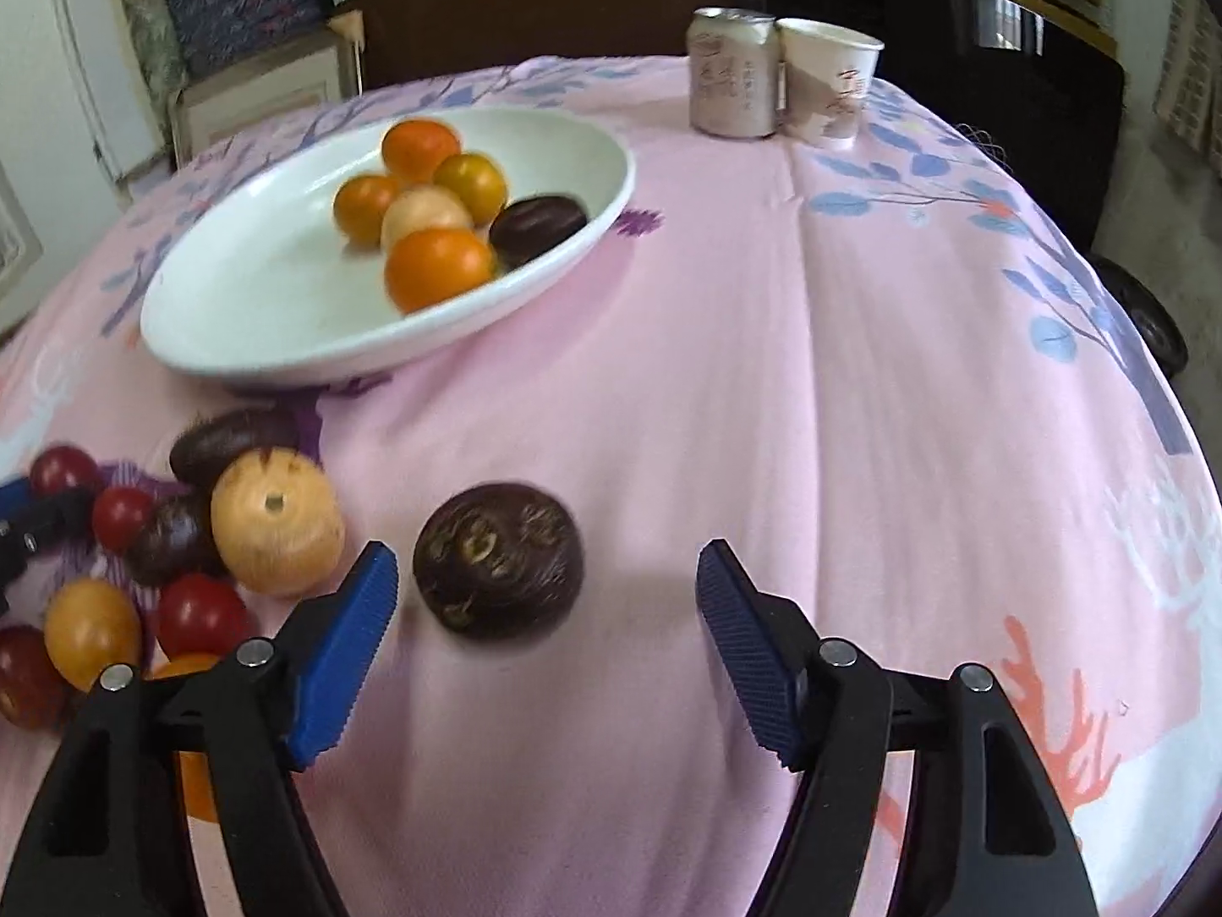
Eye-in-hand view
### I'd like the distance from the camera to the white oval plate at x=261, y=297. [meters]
Somewhere near 0.232 m.

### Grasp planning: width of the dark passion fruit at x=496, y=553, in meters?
It's about 0.039 m across.

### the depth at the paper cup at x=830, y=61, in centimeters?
It's roughly 23.4 cm from the lens.

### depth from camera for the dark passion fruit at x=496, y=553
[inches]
Around 4.3 in.

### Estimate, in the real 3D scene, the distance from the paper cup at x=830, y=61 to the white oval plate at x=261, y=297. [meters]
About 0.360 m.

